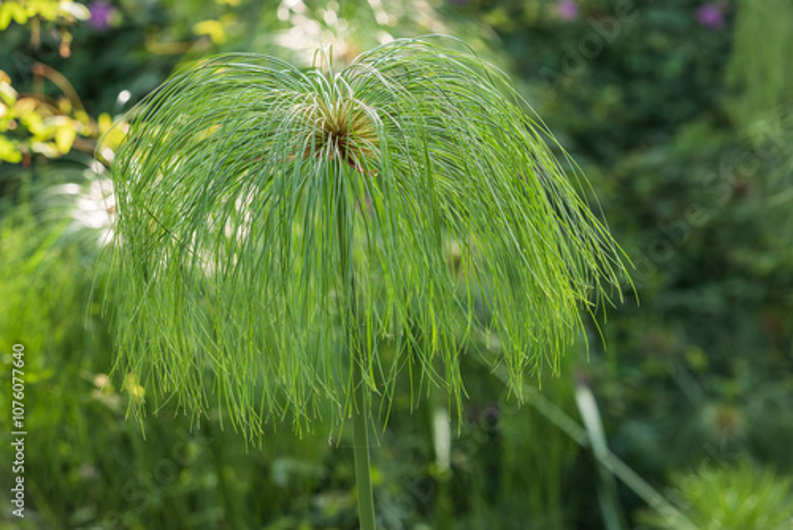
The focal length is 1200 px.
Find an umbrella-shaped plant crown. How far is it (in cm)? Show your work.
Pixel: (341, 234)
Edges: (113, 257), (589, 210)
Apparent size = √((589 − 113)² + (257 − 210)²) = 478 px
Actual size ≈ 42.0 cm
Distance from the camera = focal length × actual size ÷ apparent size = 1200 × 42.0 ÷ 478 = 105.4 cm
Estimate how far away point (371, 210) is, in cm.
105.0
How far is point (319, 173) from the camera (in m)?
0.988
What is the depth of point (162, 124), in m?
1.083
